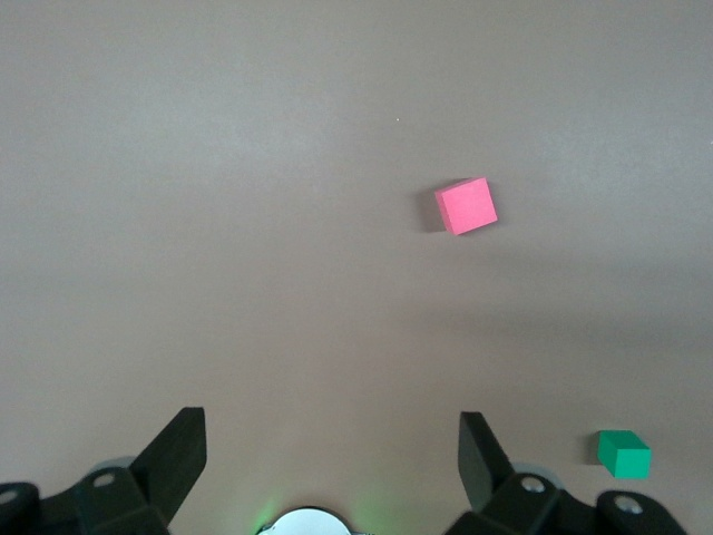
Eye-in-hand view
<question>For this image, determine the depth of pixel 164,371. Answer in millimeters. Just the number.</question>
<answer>683</answer>
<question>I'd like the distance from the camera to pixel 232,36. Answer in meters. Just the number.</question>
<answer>0.580</answer>
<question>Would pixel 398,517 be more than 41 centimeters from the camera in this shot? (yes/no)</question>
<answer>Yes.</answer>
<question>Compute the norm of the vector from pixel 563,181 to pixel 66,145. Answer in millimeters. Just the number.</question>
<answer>711</answer>
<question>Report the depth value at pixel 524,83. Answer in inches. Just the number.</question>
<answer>22.8</answer>
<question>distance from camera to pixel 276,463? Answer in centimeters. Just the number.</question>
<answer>71.0</answer>
